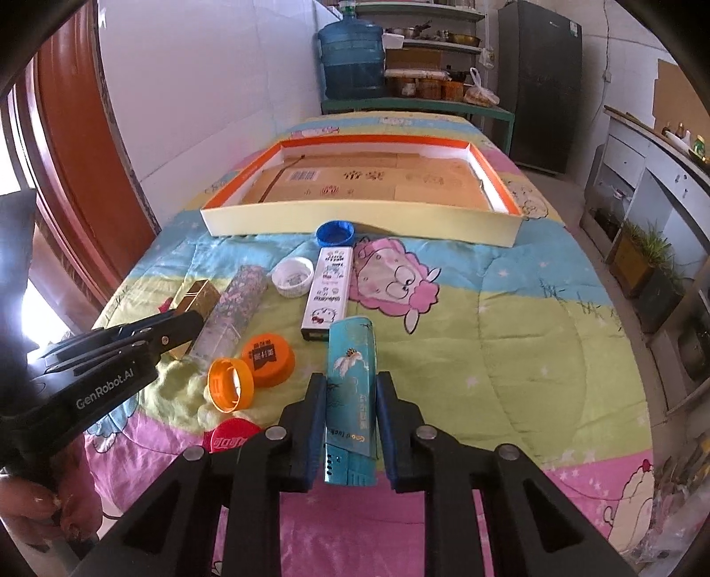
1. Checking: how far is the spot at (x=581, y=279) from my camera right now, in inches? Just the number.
7.1
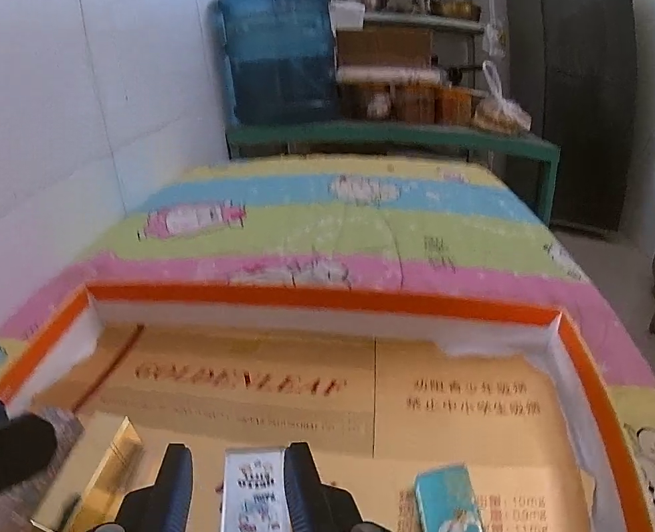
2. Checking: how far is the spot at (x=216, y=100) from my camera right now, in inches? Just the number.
33.7
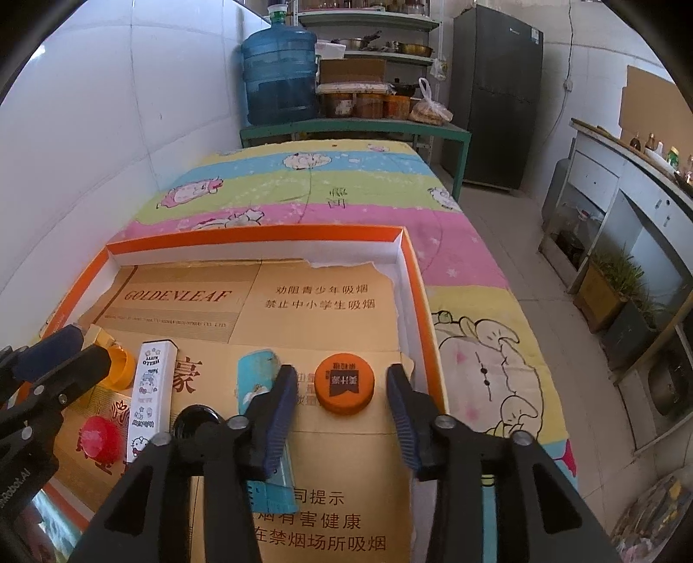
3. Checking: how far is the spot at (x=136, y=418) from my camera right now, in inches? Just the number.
4.0
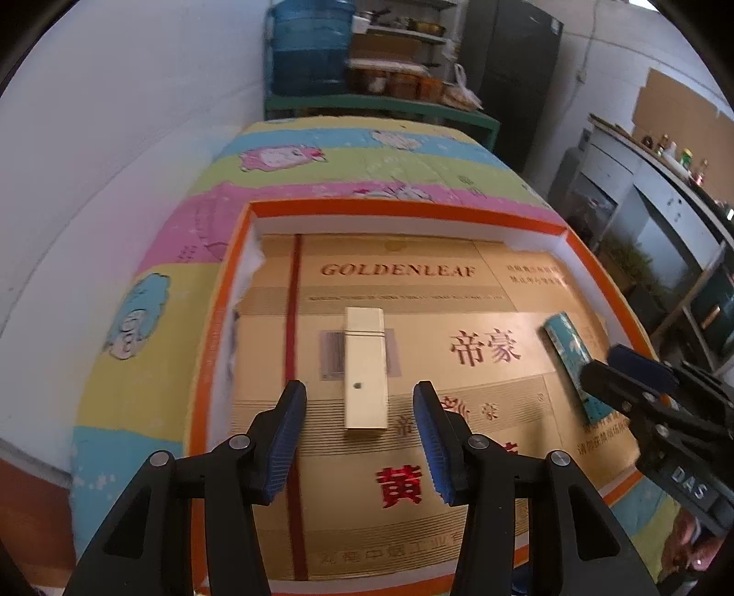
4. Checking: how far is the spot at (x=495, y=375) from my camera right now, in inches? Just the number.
5.7
